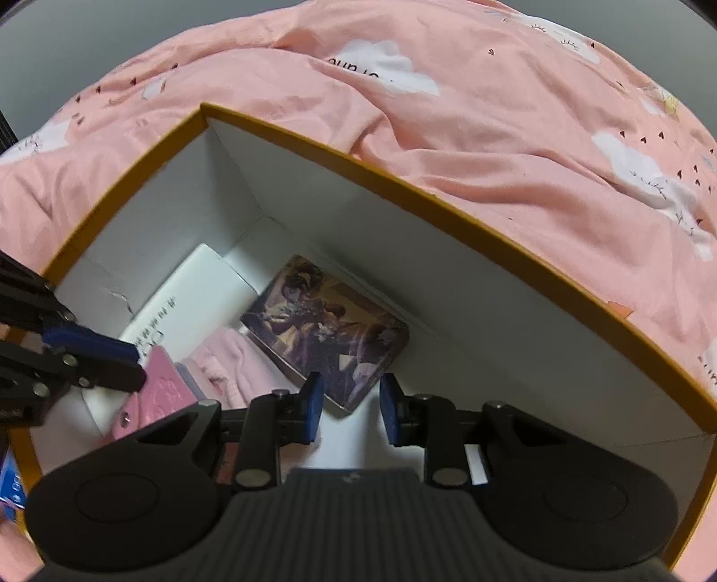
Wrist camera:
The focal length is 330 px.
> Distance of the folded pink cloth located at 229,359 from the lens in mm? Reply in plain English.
175 millimetres from the camera.
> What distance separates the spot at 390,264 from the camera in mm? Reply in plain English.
It's 161 millimetres away.
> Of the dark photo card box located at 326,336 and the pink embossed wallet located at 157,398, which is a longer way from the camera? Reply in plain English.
The dark photo card box is deeper.
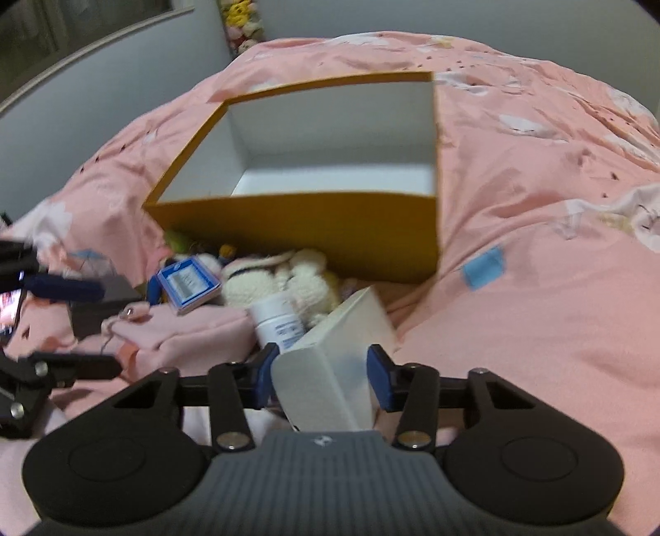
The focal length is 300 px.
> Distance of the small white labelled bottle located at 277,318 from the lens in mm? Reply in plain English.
195 millimetres from the camera.
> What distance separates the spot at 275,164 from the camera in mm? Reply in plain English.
It's 443 millimetres away.
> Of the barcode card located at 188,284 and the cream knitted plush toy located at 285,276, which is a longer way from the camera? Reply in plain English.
The cream knitted plush toy is deeper.
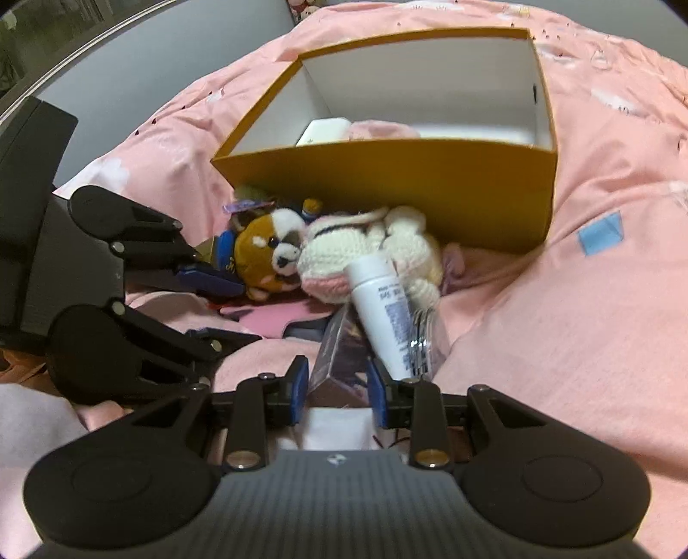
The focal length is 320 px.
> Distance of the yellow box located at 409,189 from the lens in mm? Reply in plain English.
227 millimetres from the camera.
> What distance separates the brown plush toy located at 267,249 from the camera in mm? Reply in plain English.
It's 235 millimetres away.
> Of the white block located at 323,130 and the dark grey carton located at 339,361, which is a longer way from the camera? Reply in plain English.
The white block is deeper.
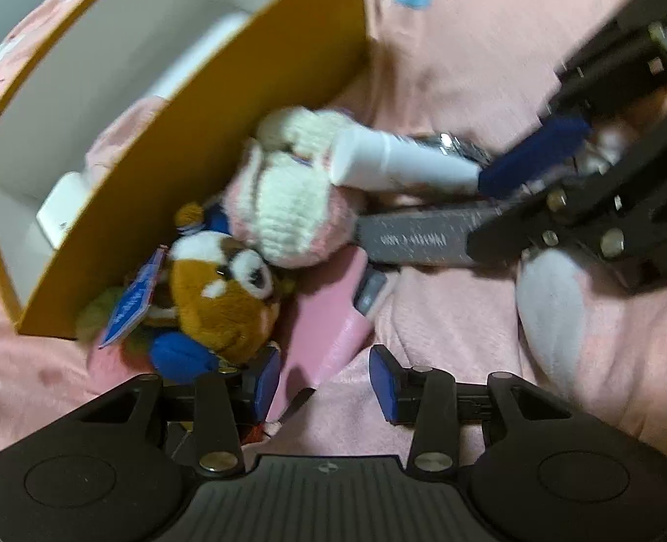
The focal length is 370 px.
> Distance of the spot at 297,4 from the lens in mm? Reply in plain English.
162 millimetres from the camera.
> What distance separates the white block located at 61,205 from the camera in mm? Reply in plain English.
It's 260 millimetres away.
